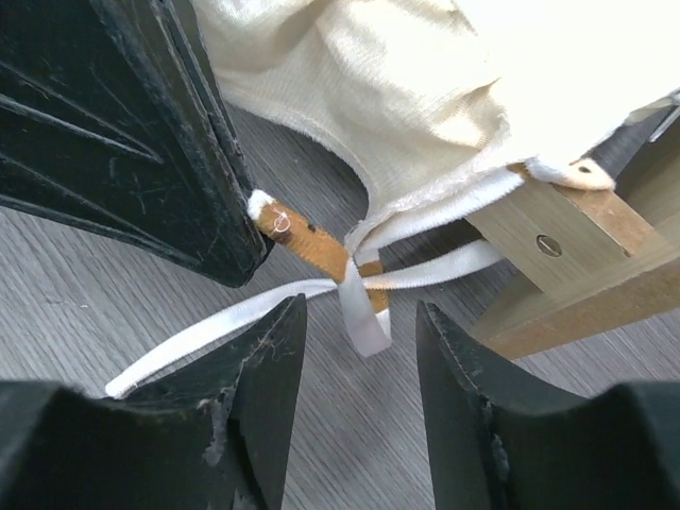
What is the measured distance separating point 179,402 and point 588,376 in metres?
0.238

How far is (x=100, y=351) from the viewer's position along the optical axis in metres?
0.207

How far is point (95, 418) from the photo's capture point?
4.0cm

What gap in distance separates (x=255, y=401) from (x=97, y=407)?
43 millimetres

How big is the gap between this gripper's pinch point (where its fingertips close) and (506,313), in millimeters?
81

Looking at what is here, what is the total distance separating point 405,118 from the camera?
141 mm

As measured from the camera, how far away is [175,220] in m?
0.114

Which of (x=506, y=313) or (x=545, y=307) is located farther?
(x=506, y=313)

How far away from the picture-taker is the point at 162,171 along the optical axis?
0.352 feet

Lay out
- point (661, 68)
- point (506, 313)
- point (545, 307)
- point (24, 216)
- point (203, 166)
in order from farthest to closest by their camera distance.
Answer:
point (24, 216), point (506, 313), point (545, 307), point (661, 68), point (203, 166)

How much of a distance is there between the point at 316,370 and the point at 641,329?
0.191 meters

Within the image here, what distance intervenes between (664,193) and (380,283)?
11.7 centimetres

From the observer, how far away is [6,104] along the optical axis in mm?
96

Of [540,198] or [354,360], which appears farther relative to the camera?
[354,360]

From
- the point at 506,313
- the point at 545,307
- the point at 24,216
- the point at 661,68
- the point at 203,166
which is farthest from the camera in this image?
the point at 24,216

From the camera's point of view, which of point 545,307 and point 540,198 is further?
point 545,307

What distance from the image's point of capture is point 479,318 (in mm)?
240

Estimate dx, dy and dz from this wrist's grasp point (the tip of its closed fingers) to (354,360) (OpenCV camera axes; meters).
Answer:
(0.001, 0.034, 0.074)

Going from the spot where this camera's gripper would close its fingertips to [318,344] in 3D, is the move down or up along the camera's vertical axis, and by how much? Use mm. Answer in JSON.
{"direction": "down", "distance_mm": 26}

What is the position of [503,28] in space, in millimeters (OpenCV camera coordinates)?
(44, -62, 122)

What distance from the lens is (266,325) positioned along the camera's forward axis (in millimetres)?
116

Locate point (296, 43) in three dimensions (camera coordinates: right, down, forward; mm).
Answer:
(-15, -76, 165)

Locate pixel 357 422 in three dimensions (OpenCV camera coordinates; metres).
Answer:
(0.008, 0.078, 0.213)

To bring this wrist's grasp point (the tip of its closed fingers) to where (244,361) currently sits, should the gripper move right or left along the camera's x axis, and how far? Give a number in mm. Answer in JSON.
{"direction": "left", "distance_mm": 25}

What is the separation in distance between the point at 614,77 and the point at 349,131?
0.097 metres

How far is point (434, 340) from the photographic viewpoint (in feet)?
0.344
